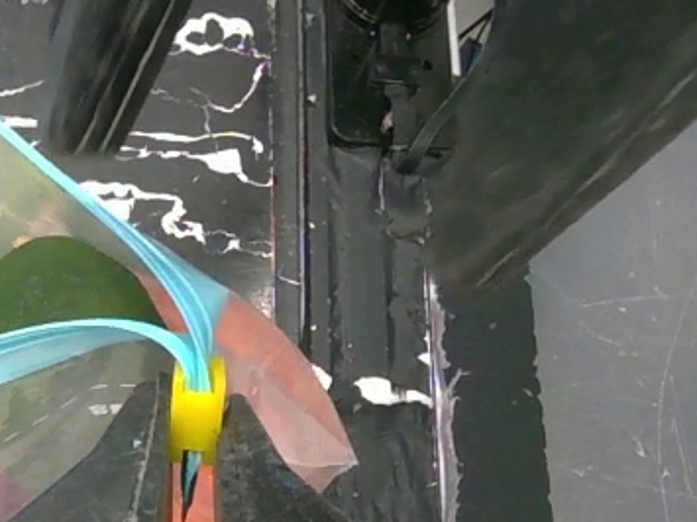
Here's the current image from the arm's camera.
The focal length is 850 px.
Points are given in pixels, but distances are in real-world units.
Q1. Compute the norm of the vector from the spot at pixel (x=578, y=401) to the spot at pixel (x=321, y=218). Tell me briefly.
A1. Roughly 15.8 cm in a straight line.

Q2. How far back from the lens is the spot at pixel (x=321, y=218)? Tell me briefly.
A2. Roughly 44.2 cm from the viewpoint.

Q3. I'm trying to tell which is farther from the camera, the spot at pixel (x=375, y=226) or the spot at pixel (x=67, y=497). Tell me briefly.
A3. The spot at pixel (x=375, y=226).

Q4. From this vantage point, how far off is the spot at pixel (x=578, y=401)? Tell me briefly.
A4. Estimated at 44.6 cm.

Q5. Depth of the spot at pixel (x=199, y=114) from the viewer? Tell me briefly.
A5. 43.9 cm or so.

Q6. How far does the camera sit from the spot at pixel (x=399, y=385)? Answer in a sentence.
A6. It's about 42.1 cm away.

